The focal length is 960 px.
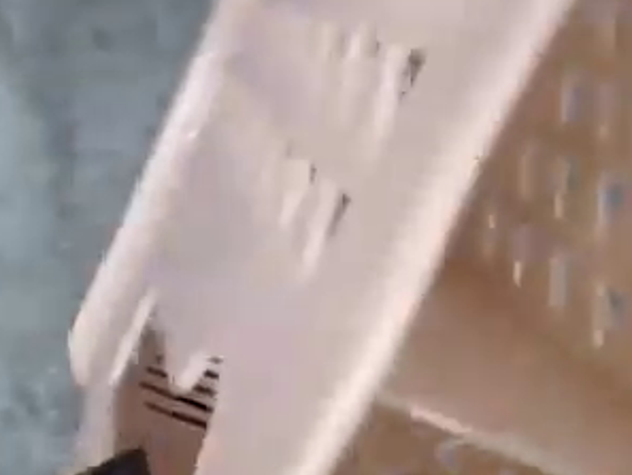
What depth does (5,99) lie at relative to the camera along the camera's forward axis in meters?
0.219

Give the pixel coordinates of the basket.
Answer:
(377, 243)

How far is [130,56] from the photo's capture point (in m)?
0.224

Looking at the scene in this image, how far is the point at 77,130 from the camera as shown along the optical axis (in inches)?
8.87

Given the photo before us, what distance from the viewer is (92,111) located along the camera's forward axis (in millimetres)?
225
